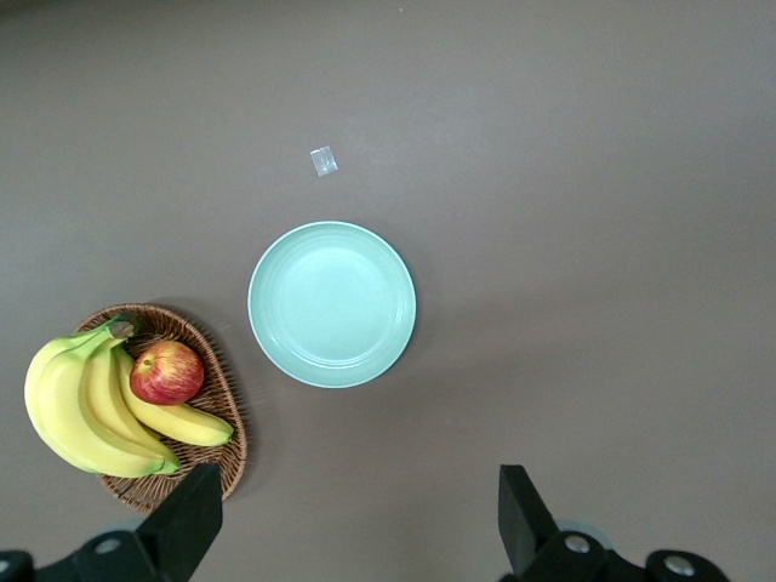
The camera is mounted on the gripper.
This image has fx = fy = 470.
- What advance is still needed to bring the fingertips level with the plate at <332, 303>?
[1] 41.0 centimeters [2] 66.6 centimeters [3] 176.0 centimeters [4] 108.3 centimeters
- 1
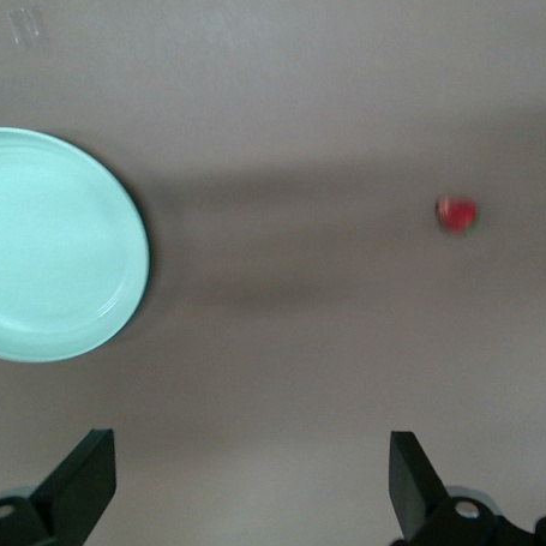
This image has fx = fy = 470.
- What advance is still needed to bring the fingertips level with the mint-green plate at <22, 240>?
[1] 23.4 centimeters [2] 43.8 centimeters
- 1
